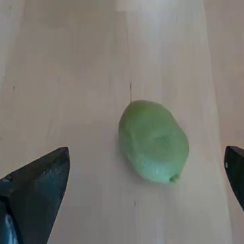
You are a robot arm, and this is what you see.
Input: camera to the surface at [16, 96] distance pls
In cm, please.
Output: 18.9 centimetres
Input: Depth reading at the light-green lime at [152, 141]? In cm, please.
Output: 13.8 centimetres
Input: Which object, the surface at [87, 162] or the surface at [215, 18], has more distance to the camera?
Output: The surface at [215, 18]
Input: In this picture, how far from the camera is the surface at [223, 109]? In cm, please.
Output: 18.7 centimetres
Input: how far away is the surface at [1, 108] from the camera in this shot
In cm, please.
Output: 18.5 centimetres
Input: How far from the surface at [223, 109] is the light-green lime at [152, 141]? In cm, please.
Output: 8.6 centimetres
